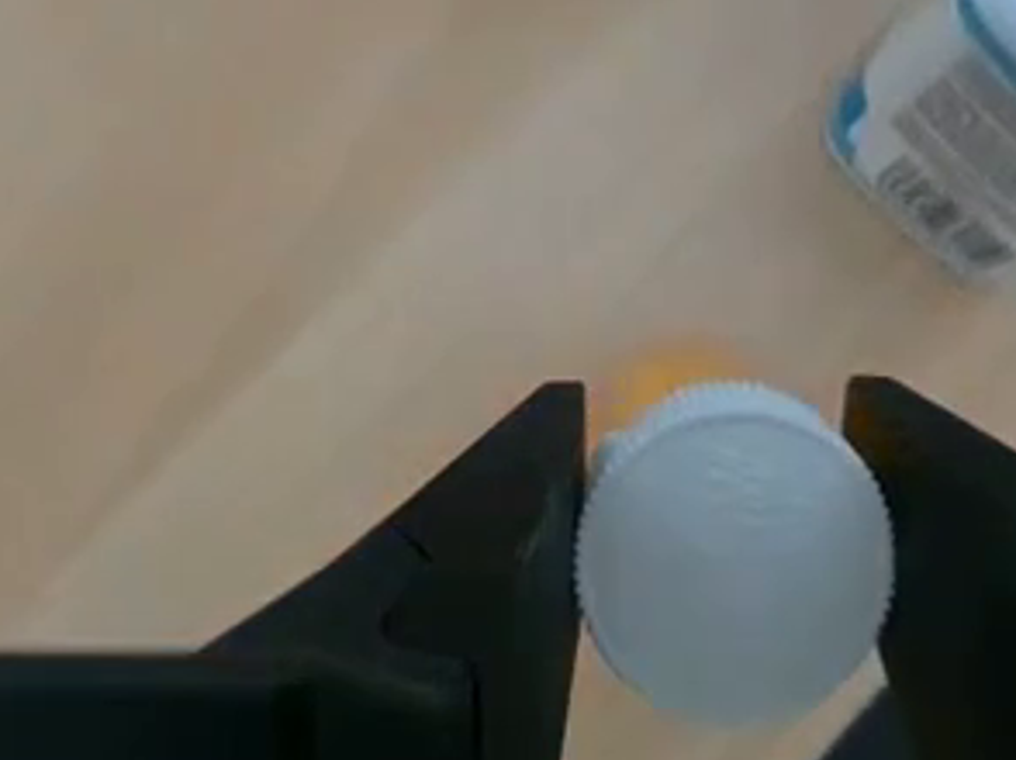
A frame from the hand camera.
width across the orange bottle (centimetres): 2.5
the orange bottle observed depth (centimetres): 8.8
